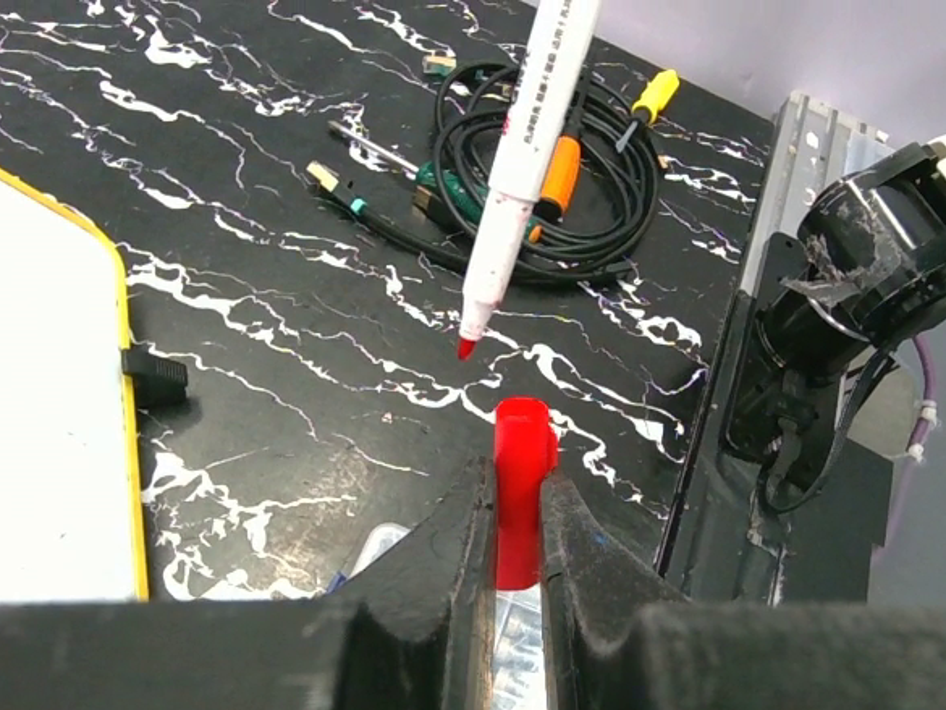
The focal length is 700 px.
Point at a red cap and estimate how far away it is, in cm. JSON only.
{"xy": [524, 437], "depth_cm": 13.8}
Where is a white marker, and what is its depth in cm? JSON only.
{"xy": [510, 177], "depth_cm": 12.3}
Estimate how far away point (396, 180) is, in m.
0.457
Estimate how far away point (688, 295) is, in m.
0.475
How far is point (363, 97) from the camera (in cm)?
48.6
